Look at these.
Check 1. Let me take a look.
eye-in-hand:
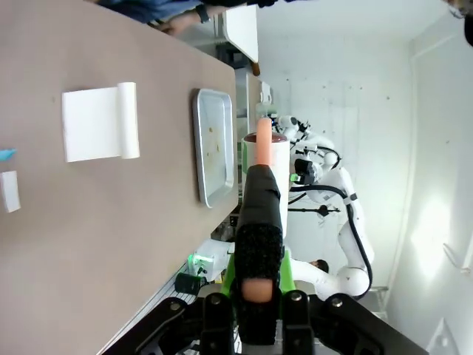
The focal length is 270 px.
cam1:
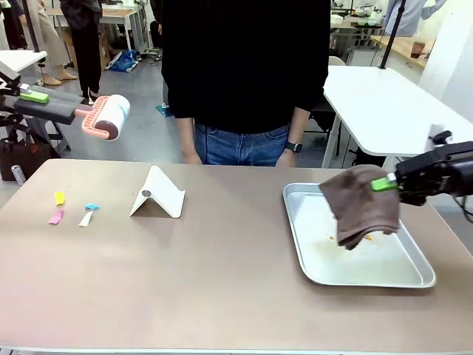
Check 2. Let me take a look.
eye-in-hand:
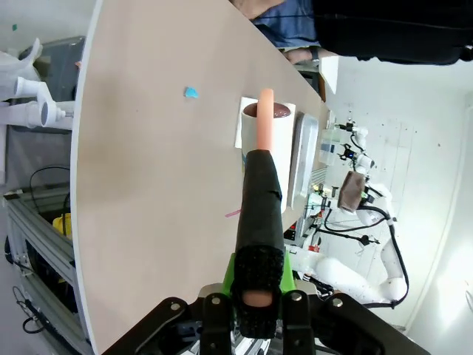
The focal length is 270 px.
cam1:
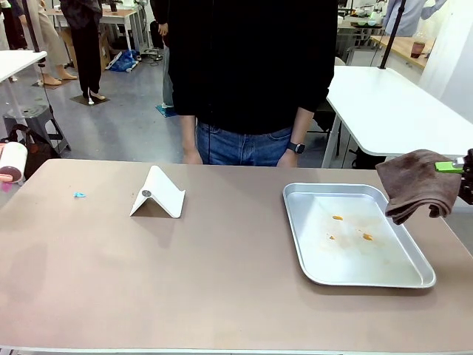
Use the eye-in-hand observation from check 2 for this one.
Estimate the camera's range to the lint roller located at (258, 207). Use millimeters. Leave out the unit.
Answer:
127
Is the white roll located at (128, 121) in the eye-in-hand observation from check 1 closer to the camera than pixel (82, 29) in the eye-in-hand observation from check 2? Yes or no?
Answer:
yes
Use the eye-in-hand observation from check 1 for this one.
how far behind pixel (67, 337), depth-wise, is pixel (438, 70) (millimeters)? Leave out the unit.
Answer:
2016
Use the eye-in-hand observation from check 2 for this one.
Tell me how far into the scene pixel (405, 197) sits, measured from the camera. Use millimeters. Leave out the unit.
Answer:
3329
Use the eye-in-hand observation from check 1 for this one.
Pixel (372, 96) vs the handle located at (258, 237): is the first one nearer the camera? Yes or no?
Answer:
no
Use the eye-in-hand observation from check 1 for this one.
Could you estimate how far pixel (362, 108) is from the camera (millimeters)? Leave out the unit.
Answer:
3306
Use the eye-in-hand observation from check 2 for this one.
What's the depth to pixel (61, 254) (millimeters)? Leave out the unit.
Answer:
480
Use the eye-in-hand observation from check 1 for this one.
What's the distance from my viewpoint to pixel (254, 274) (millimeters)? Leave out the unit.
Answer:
107
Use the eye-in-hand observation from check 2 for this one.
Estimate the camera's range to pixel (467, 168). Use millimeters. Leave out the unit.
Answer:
2673
